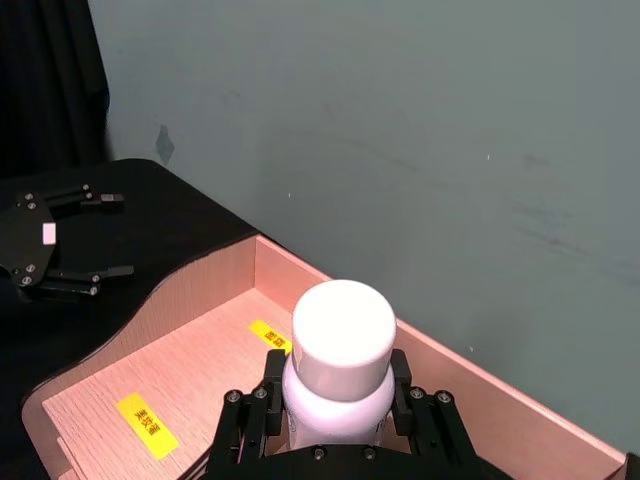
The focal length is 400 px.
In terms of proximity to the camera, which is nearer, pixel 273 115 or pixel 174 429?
pixel 174 429

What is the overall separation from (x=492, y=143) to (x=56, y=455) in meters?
0.40

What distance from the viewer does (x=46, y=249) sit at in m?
0.29

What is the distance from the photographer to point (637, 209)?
0.28 meters

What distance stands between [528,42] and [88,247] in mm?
530

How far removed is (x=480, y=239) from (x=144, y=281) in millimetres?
377

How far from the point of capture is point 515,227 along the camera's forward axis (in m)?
0.34

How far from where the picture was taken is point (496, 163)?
0.34 m

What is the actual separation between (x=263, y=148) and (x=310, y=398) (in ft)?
1.49

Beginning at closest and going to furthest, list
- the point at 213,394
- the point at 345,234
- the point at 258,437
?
the point at 258,437, the point at 213,394, the point at 345,234

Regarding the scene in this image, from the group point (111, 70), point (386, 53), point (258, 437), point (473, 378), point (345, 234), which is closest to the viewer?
point (258, 437)

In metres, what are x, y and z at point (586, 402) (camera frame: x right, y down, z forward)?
(0.241, 0.146, 0.350)

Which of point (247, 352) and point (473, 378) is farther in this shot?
point (247, 352)

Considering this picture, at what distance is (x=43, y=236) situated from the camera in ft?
0.96

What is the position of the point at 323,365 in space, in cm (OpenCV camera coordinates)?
(0.2, 3.7, 11.5)

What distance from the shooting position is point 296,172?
51.3cm

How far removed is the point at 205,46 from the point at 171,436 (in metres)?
0.52

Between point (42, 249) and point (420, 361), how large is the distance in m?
0.28

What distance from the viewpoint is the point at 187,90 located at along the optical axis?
2.044 ft

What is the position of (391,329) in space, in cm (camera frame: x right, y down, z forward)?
(2.3, 2.8, 12.2)

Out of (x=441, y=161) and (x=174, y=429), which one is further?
(x=441, y=161)

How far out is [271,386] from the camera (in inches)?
5.64

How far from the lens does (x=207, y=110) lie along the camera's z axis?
604 millimetres
